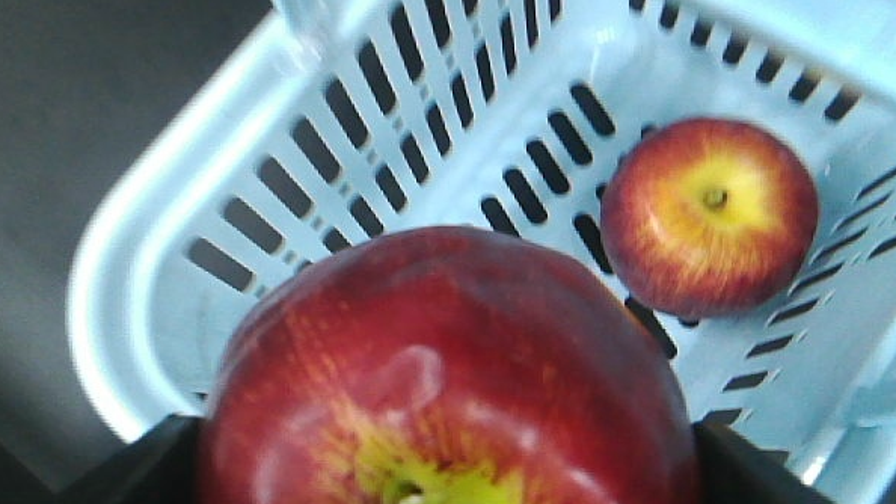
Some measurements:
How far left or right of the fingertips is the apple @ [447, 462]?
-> Left 1 mm.
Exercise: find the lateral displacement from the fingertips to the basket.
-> Right 7 mm.
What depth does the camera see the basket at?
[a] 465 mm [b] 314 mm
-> b
